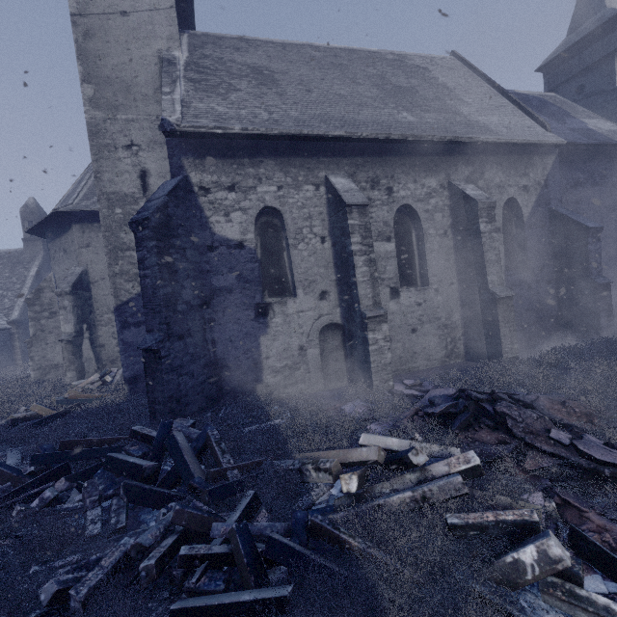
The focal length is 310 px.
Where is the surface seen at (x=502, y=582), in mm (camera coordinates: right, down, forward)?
(1753, 2474, 2783)

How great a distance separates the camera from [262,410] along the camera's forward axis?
291 inches

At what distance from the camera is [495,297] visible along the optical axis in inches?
358

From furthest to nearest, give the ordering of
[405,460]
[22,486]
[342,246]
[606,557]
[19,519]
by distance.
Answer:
[342,246] → [22,486] → [19,519] → [405,460] → [606,557]

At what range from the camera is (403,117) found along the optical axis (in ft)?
33.8

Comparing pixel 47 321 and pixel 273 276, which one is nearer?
pixel 273 276

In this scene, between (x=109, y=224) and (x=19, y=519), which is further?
(x=109, y=224)

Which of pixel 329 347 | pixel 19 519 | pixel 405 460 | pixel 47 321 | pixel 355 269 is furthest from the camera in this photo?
pixel 47 321

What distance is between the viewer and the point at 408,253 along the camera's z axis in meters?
10.2

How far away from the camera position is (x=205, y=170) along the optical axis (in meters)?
8.06

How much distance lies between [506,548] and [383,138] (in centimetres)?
929

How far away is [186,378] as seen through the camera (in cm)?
731

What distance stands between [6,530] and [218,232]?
6.66 meters

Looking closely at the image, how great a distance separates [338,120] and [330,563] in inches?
410

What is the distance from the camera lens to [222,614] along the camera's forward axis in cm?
265

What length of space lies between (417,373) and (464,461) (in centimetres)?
587

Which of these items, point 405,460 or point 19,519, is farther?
point 19,519

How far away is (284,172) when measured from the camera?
28.3 ft

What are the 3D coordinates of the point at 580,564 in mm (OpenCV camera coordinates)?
(2498, 2348, 2830)

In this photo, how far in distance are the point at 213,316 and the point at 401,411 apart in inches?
203

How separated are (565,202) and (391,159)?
25.9 ft

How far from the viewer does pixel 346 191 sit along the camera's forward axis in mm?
8297

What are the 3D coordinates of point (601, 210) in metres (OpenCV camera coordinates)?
(11.99, -4.01, 12.64)
